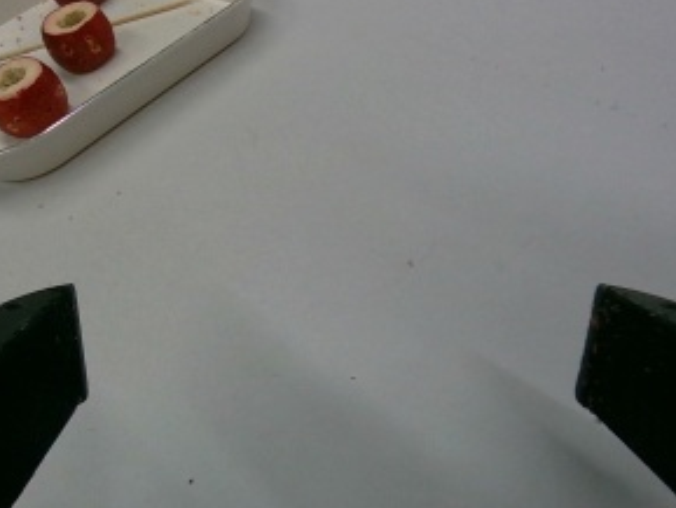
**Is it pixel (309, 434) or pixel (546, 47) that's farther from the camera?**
Pixel (546, 47)

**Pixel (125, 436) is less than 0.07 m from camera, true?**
No

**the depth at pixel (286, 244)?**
Approx. 0.149 m

